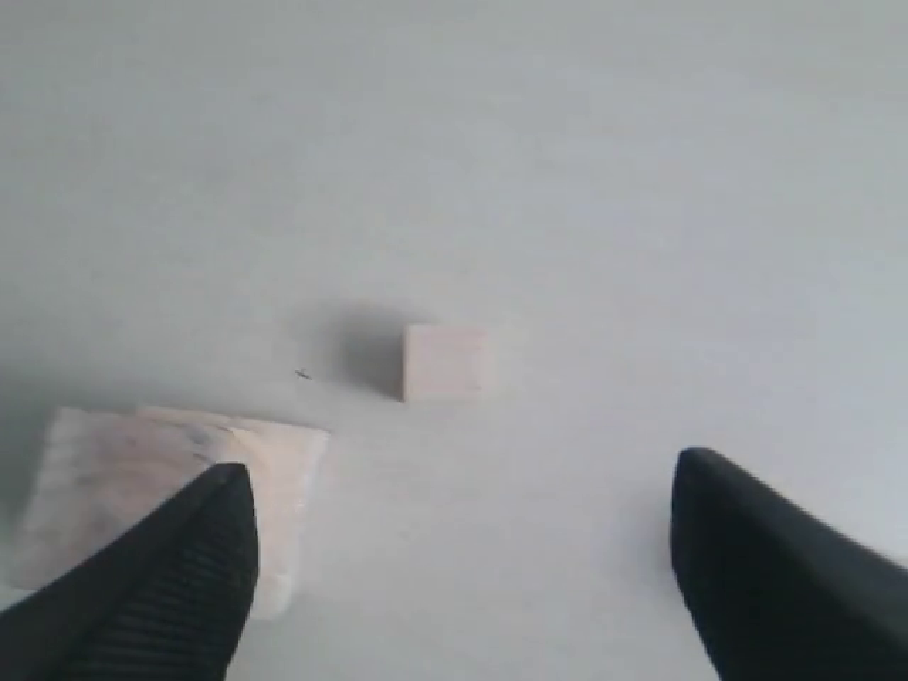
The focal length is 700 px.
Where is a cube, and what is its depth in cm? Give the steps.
Position in the image: (446, 358)
Opposite edges: (446, 327), (446, 399)
Apparent size = 399 - 327 = 72 px
Actual size ≈ 3.6 cm
Distance = focal length × actual size / apparent size = 700 × 3.6 / 72 = 35.0 cm
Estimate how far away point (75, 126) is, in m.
0.414
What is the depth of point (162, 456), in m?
0.236
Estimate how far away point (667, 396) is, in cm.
38.9
